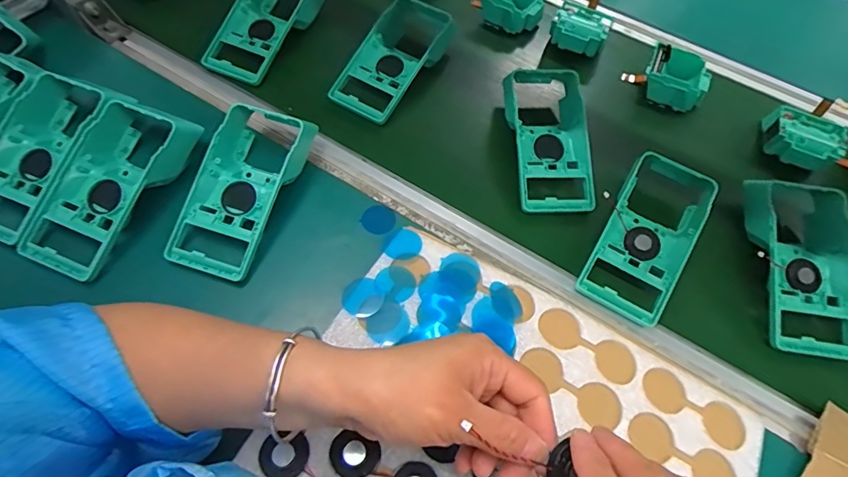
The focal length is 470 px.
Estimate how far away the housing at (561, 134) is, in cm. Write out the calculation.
Endpoints: (539, 68), (557, 213)
True size ≈ 16.3 cm
Size in the image = √((557 − 539)² + (213 − 68)²) = 146 px
Distance = focal length × true size ÷ size in the image = 470 × 16.3 ÷ 146 = 52.5 cm
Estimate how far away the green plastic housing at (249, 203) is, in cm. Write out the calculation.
Endpoints: (274, 111), (205, 273)
True size ≈ 17.4 cm
Size in the image = √((274 − 205)² + (273 − 111)²) = 176 px
Distance = focal length × true size ÷ size in the image = 470 × 17.4 ÷ 176 = 46.5 cm
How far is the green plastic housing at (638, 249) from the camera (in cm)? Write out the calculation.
Endpoints: (683, 165), (613, 311)
True size ≈ 16.2 cm
Size in the image = √((683 − 613)² + (311 − 165)²) = 162 px
Distance = focal length × true size ÷ size in the image = 470 × 16.2 ÷ 162 = 47.0 cm
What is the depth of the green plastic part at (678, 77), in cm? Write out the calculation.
Endpoints: (646, 67), (707, 91)
True size ≈ 8.4 cm
Size in the image = √((707 − 646)² + (91 − 67)²) = 66 px
Distance = focal length × true size ÷ size in the image = 470 × 8.4 ÷ 66 = 59.8 cm
